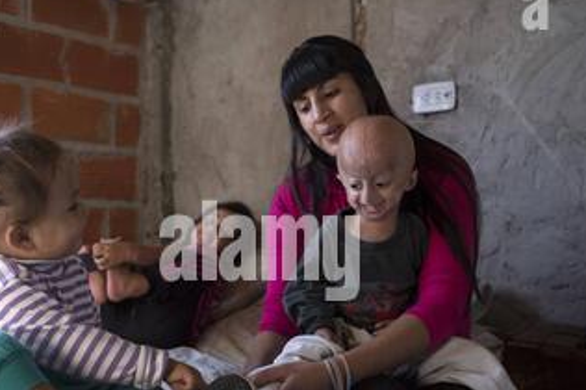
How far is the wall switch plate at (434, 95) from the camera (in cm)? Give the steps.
Opposite edges: (411, 100), (457, 95)
Physical size ≈ 14.0 cm
Size in the image = √((457 - 411)² + (100 - 95)²) = 46 px
Focal length ≈ 620 px
Distance from the camera = focal length × physical size / size in the image = 620 × 14.0 / 46 = 188.7 cm
